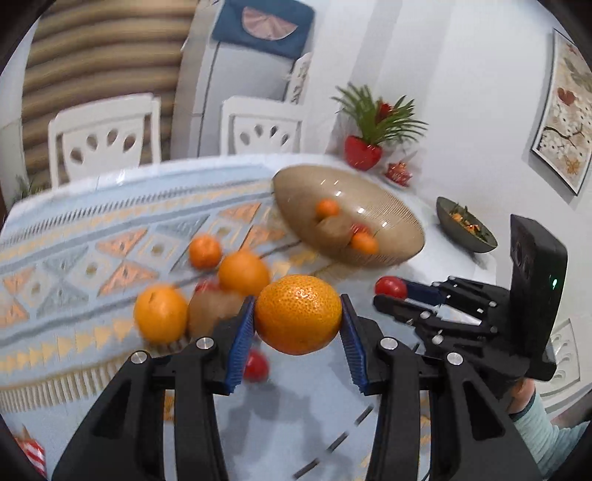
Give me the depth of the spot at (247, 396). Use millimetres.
167 mm.

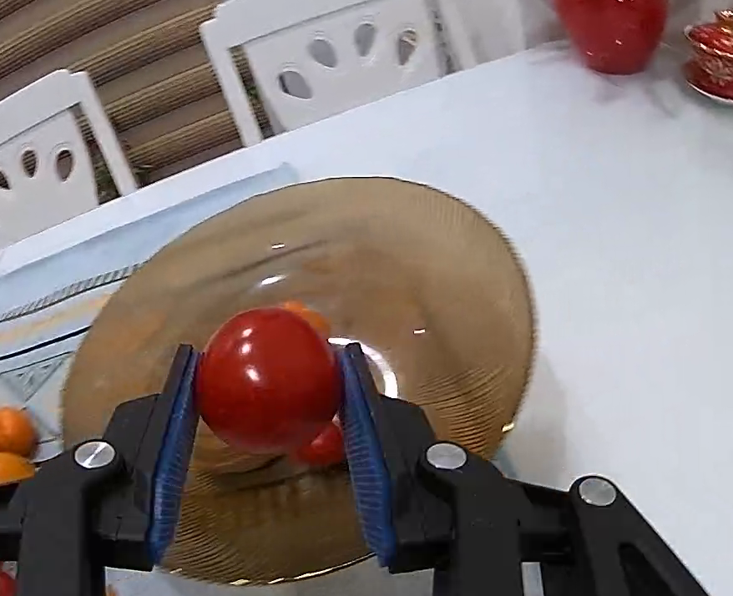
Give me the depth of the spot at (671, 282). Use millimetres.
329 mm.

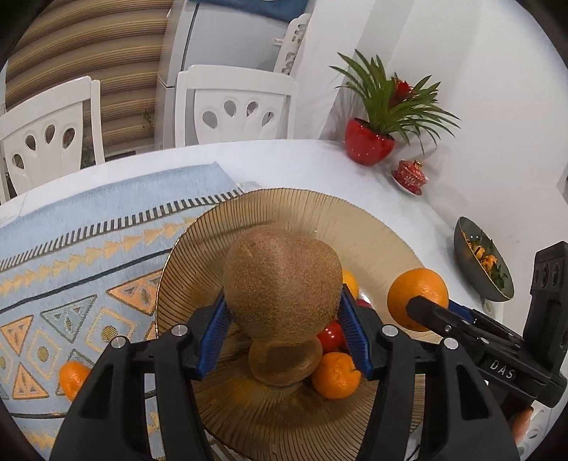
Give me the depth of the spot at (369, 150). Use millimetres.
552 mm.

